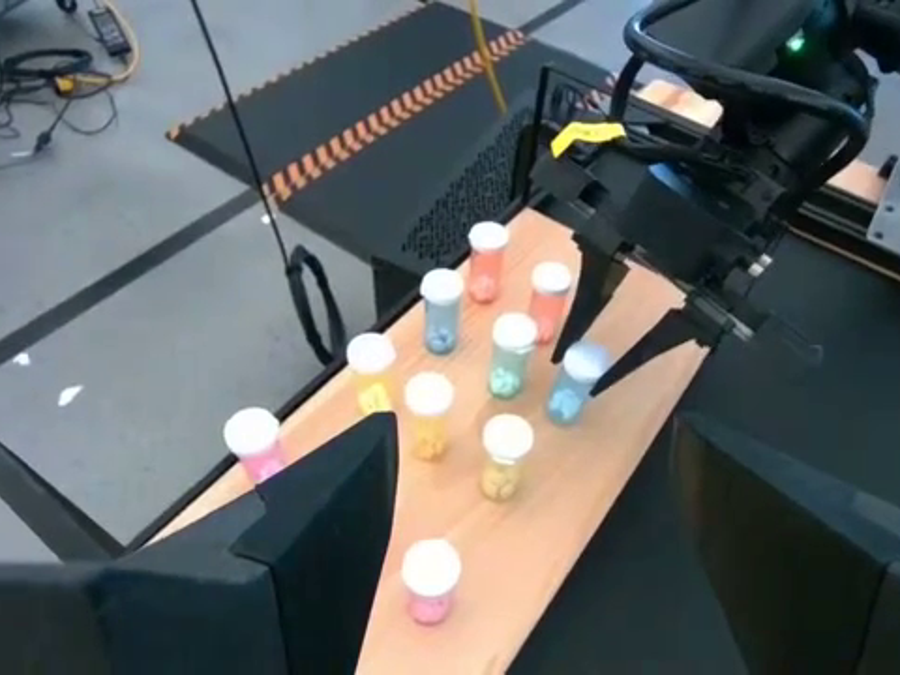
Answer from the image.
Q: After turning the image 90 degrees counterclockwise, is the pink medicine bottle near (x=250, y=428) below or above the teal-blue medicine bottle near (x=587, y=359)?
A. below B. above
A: A.
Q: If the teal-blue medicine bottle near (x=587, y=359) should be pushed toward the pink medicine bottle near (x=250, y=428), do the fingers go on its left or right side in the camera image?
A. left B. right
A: B.
